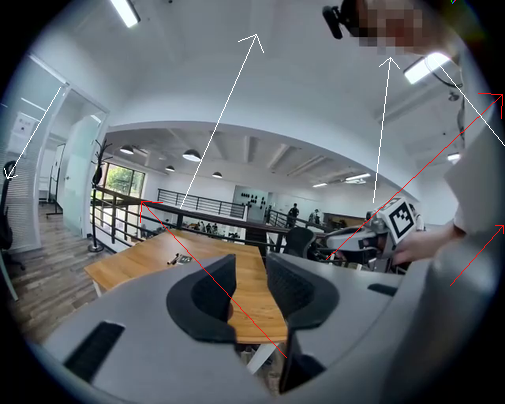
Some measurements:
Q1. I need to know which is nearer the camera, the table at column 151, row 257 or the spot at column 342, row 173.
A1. the table at column 151, row 257

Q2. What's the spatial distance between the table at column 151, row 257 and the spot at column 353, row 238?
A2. ~1.01 meters

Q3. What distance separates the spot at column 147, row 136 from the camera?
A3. ~3.96 meters

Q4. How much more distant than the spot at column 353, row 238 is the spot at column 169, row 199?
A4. ~6.76 meters

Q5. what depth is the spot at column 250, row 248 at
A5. ~1.21 meters

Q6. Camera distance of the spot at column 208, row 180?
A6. ~7.33 meters

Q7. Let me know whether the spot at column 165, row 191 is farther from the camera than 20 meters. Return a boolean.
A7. false

